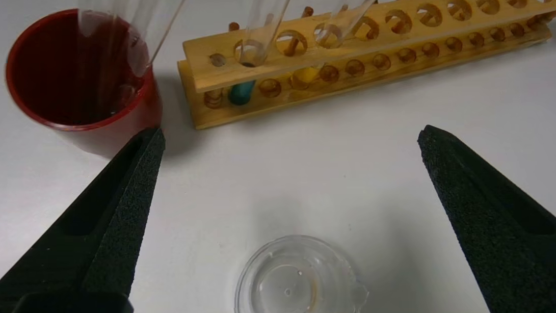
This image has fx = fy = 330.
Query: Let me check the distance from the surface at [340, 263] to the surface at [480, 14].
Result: 23.4 centimeters
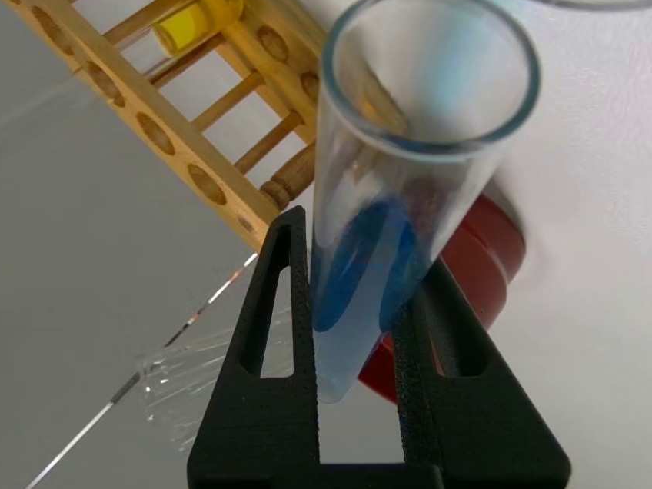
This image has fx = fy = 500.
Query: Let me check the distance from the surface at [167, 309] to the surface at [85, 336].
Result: 6.4 centimeters
